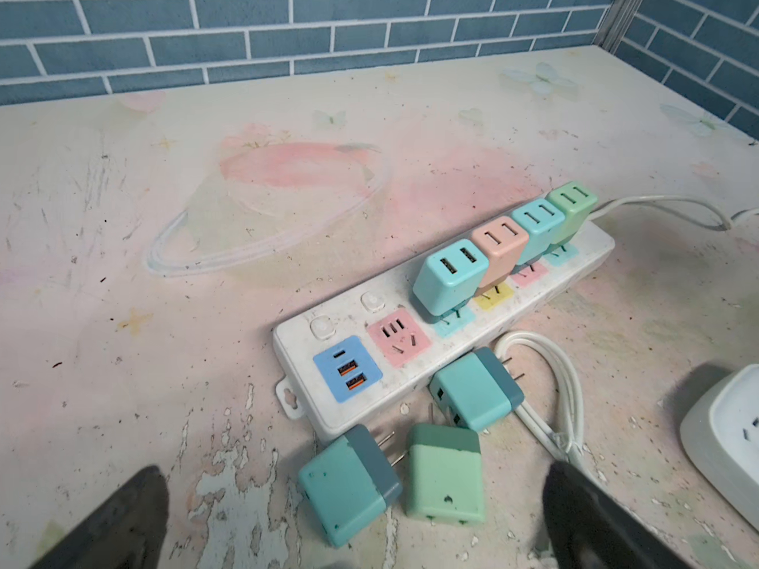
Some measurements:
Question: Starting from the current fingertip position, how should the arm move in the gripper frame to reach the teal plug seen at (347, 482) (inches)?
Answer: 0 inches left / 4 inches down / 3 inches forward.

Question: gripper pushed 2 inches where it points... still short of the green plug seen at (444, 473)? Yes or no?
Answer: Yes.

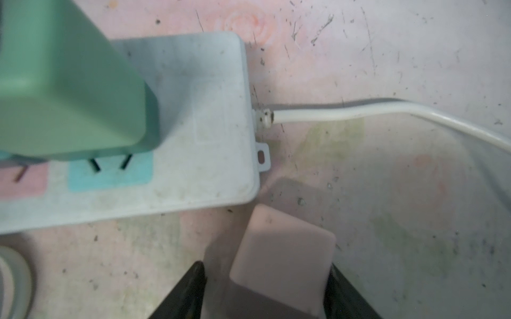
Question: Starting from the current fingertip position, how should the arm move in the gripper frame to reach the green plug seen at (69, 82) (inches)?
Answer: 1 inch left / 3 inches up / 1 inch back.

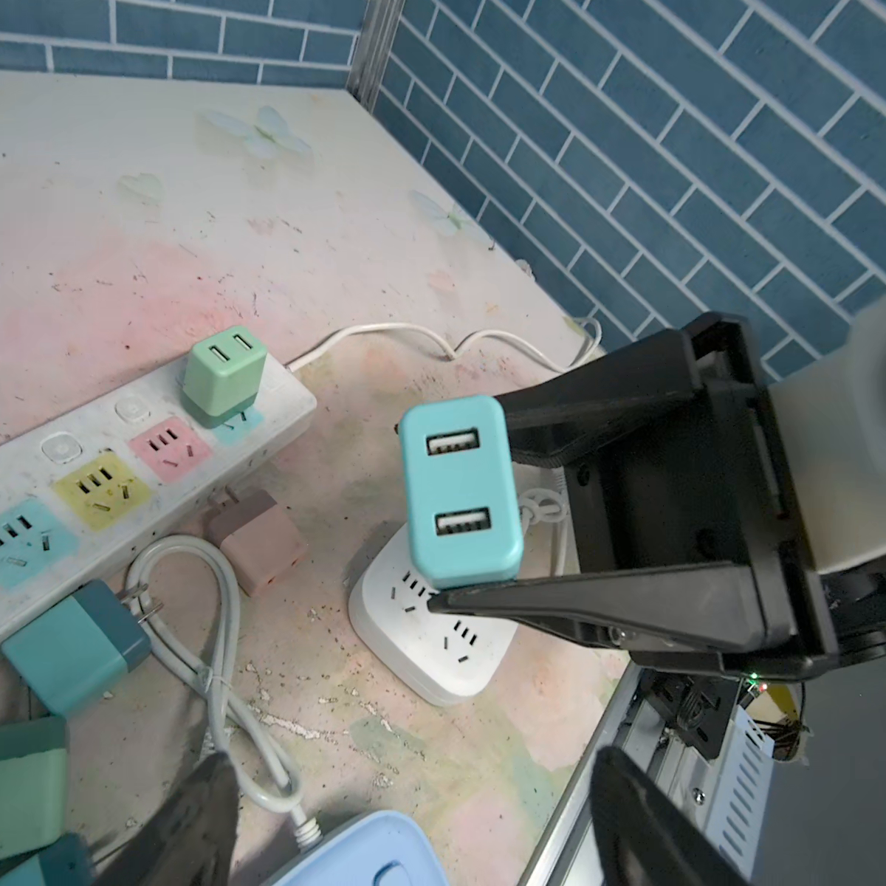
Question: Starting from the current fingertip position, how should the arm move in the gripper frame to reach the pale blue rounded socket block seen at (373, 847) (inches)?
Answer: 1 inch left / 6 inches down / 3 inches forward.

